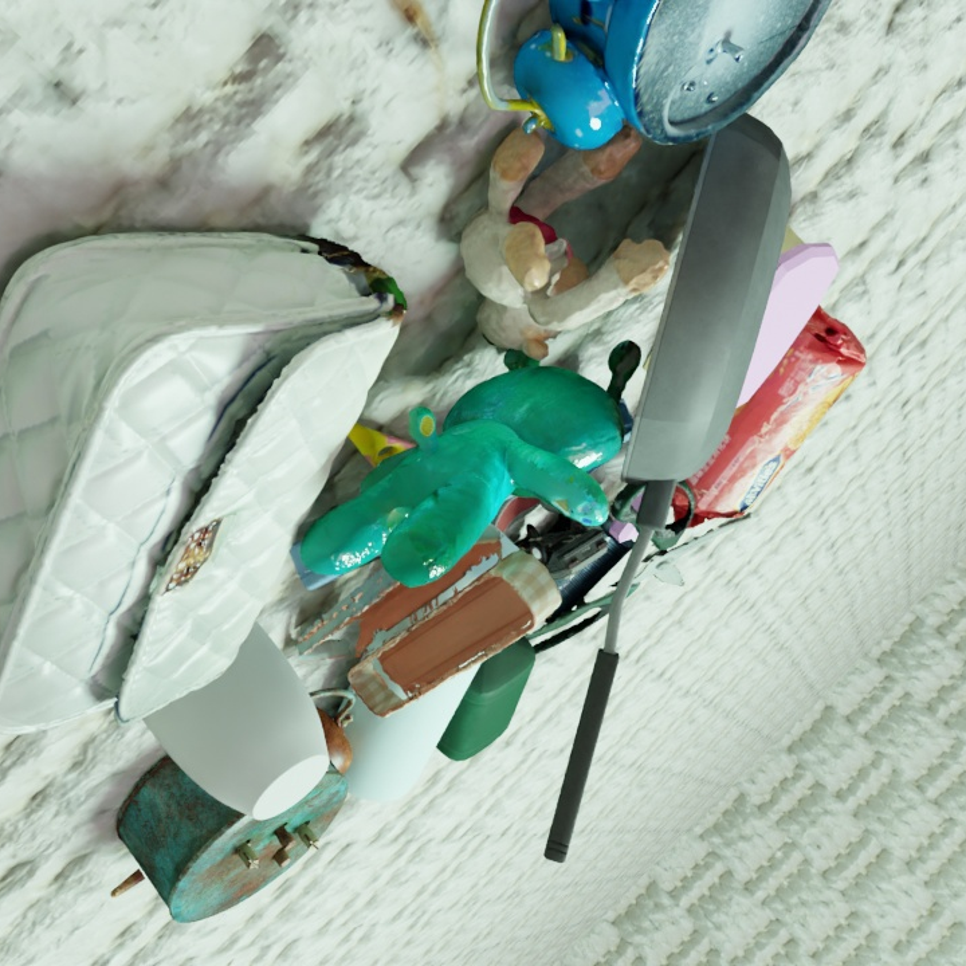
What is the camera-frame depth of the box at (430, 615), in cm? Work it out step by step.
Opposite edges: (347, 679), (546, 568)
Real span across the line of sight ≈ 11.5 cm
Span in the image = √((546 - 347)² + (679 - 568)²) = 228 px
Focal length ≈ 1230 px
Distance = focal length · real span / span in the image = 1230 · 11.5 / 228 = 62.0 cm
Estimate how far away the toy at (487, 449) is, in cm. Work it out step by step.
Opposite edges: (294, 545), (625, 435)
Real span across the line of sight ≈ 15.0 cm
Span in the image = √((625 - 294)² + (545 - 435)²) = 349 px
Distance = focal length · real span / span in the image = 1230 · 15.0 / 349 = 52.9 cm
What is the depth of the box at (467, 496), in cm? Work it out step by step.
Opposite edges: (298, 577), (596, 479)
Real span across the line of sight ≈ 16.1 cm
Span in the image = √((596 - 298)² + (577 - 479)²) = 314 px
Distance = focal length · real span / span in the image = 1230 · 16.1 / 314 = 63.1 cm
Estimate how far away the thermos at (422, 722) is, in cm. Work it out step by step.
Opposite edges: (474, 547), (392, 800)
Real span across the line of sight ≈ 15.7 cm
Span in the image = √((474 - 392)² + (800 - 547)²) = 266 px
Distance = focal length · real span / span in the image = 1230 · 15.7 / 266 = 72.6 cm
